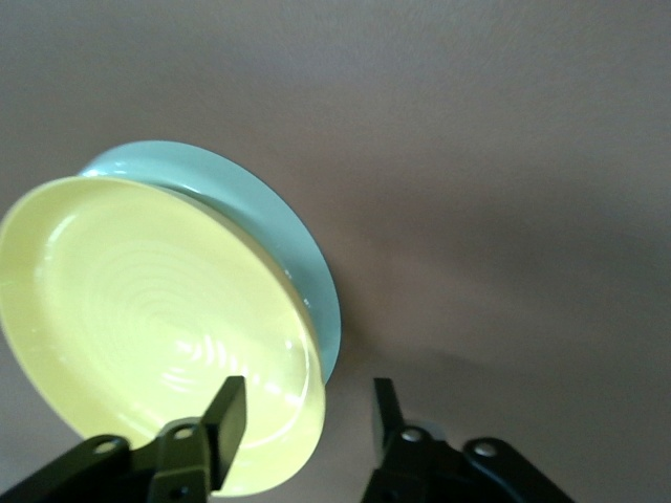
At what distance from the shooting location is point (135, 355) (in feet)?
0.768

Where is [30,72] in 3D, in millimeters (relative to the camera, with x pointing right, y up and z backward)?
(-154, 90, -201)

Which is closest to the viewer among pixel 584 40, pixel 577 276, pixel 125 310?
pixel 584 40

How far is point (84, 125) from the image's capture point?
0.204 meters

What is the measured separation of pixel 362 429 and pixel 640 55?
20.6 centimetres

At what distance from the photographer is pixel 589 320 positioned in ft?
0.551

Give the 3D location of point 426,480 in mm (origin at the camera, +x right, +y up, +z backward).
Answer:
(21, -54, -95)

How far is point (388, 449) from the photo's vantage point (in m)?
0.109

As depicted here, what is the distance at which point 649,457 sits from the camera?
0.602ft

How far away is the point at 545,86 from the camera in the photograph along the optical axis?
0.142 metres

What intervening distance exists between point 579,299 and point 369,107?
0.116 meters

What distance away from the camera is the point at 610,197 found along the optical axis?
149mm

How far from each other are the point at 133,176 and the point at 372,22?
0.137 m

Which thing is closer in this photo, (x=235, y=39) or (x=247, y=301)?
(x=235, y=39)

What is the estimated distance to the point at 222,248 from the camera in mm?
192

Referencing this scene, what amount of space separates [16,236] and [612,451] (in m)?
0.310

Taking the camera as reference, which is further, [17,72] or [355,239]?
[17,72]
